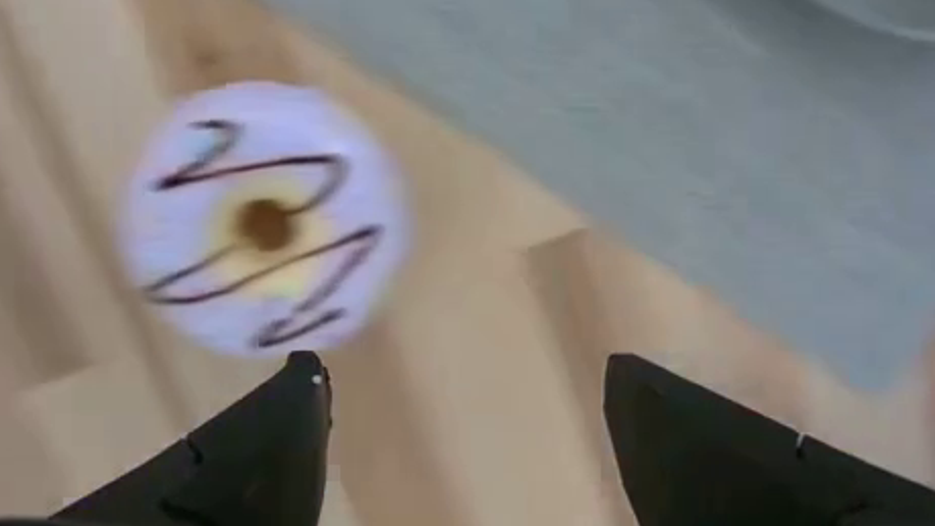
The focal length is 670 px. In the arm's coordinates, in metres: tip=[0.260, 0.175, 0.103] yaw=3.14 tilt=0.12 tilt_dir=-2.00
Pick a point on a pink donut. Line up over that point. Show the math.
Pink donut: at (267, 223)
Spot straight below the gripper: (422, 233)
Error right in the picture ≈ -0.046 m
Error up in the picture ≈ 0.010 m
Picture right, in the arm's axes = (cos(yaw), sin(yaw)) = (cos(3.14), sin(3.14)) = (-1.000, 0.002)
Picture up, in the arm's axes = (-sin(yaw), cos(yaw)) = (-0.002, -1.000)
Move = error right × picture right + error up × picture up = -0.046 × (-1.000, 0.002) + 0.010 × (-0.002, -1.000) = (0.046, -0.010) m
Goal = tip + move = (0.260, 0.175) + (0.046, -0.010) = (0.306, 0.165) m
Distance to move = √(0.046² + (-0.010)²) = 0.047 m
Already lined up (within 0.02 m)? 0.047 ≥ 0.02, so no
